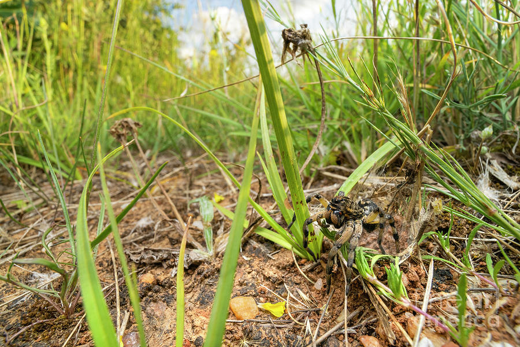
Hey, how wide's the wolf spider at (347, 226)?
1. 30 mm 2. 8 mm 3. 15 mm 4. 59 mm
4.
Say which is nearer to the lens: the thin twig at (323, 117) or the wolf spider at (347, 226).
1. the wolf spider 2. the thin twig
1.
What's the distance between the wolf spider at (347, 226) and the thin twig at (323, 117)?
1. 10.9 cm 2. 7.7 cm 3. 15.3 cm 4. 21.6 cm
2.
